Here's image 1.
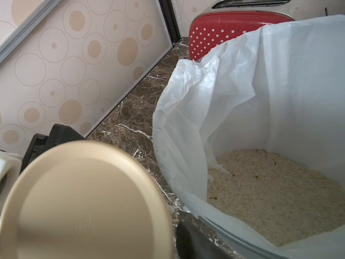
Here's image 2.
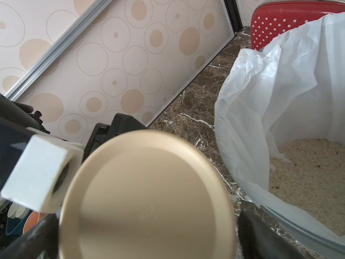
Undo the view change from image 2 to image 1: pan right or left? Left.
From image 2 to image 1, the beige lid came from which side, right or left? Right.
